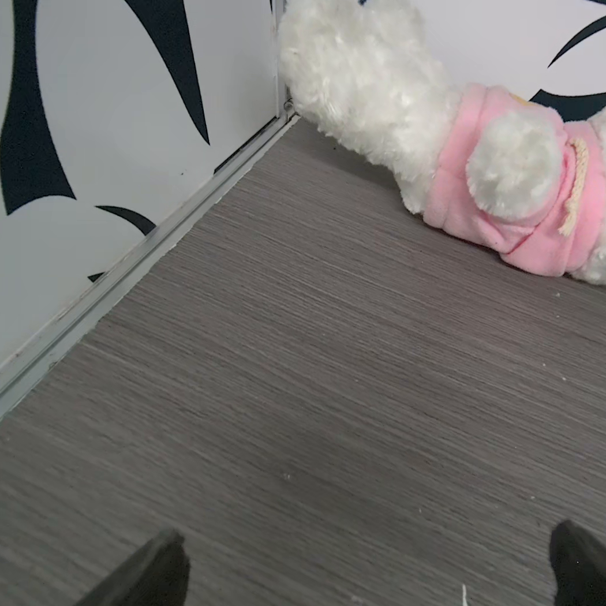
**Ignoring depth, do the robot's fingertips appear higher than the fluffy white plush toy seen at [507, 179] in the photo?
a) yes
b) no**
b

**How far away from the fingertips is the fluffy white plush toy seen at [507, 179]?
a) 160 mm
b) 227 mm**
b

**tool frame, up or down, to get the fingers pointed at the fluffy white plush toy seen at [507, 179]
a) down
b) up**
b

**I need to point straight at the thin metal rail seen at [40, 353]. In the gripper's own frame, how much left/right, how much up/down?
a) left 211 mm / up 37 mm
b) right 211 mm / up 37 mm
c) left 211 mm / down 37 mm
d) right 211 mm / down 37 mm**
c

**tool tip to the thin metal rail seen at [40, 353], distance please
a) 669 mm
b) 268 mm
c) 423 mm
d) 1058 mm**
b

